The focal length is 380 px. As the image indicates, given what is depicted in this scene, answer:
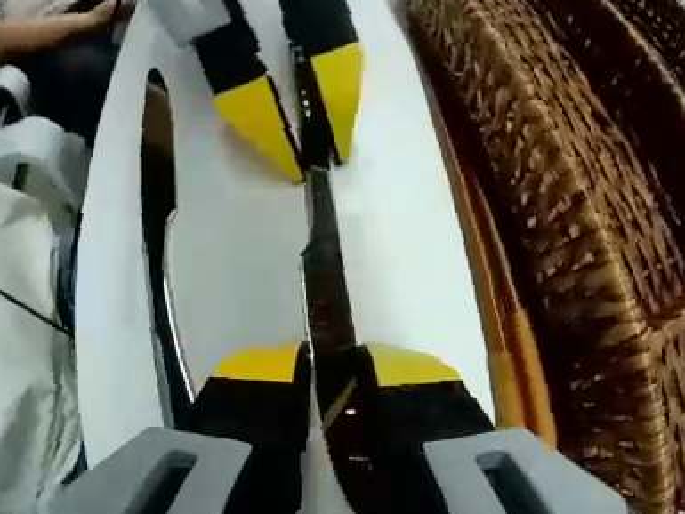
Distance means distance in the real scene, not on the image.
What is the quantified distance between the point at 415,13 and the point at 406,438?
0.203 m

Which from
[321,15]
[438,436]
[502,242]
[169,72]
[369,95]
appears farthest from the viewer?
[169,72]

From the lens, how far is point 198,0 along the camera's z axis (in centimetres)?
9.9

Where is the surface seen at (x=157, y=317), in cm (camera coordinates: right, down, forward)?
(-7.4, 2.7, 14.0)

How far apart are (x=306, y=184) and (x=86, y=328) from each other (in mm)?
121

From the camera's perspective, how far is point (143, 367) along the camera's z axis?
0.439 feet

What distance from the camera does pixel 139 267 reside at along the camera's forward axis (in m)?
0.148

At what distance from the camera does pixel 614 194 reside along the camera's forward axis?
131 millimetres

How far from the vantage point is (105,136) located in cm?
17.5

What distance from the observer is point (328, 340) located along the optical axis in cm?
13.2

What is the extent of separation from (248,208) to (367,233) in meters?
0.050

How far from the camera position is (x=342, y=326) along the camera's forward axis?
0.436 ft

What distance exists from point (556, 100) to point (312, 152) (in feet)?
0.393

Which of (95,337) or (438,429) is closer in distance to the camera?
(438,429)

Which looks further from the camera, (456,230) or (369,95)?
(369,95)

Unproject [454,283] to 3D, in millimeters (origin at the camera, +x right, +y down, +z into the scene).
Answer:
(41, 11, 134)

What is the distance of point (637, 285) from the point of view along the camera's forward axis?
11.8cm

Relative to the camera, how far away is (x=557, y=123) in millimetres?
145

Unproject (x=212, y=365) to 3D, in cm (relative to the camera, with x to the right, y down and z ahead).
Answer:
(-4.8, 4.3, 13.3)

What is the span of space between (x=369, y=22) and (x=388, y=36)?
0.018m

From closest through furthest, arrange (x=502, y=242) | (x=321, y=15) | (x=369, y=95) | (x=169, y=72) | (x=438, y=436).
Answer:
(x=438, y=436)
(x=321, y=15)
(x=502, y=242)
(x=369, y=95)
(x=169, y=72)

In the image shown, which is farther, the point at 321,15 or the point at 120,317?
the point at 120,317

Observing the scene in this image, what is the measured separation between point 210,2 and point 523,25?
0.170 m
